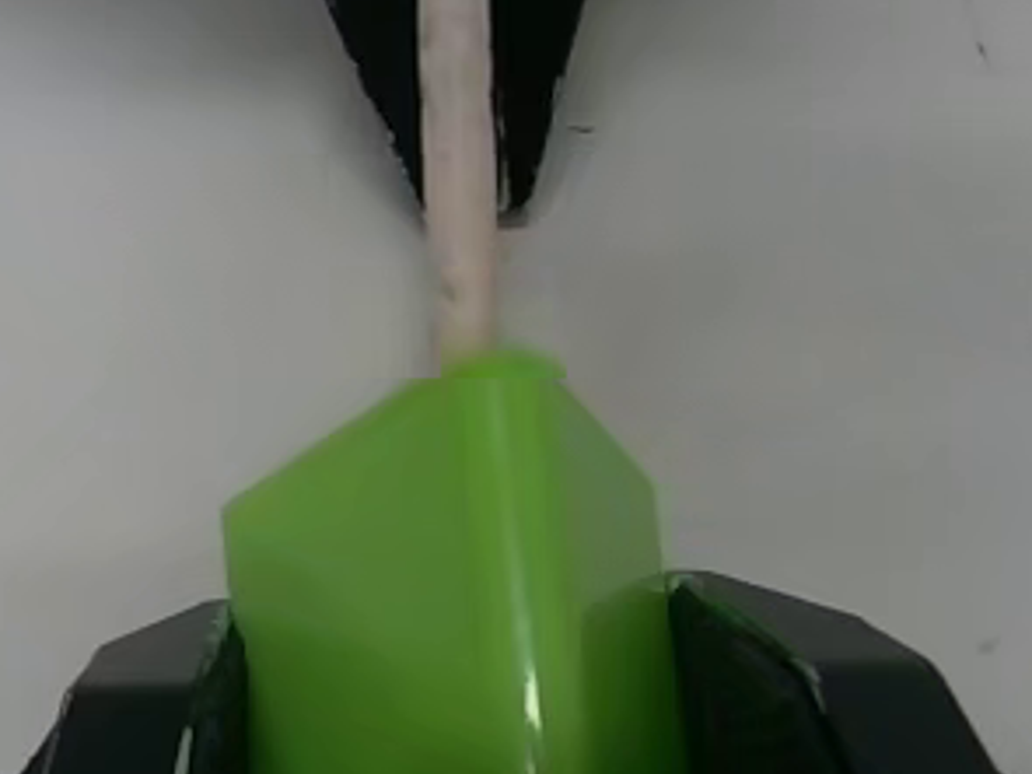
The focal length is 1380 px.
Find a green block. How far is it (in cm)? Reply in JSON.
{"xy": [449, 597], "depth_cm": 8.1}
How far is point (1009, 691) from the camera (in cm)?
10.0
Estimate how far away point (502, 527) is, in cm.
8.1
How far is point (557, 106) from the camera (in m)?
0.12
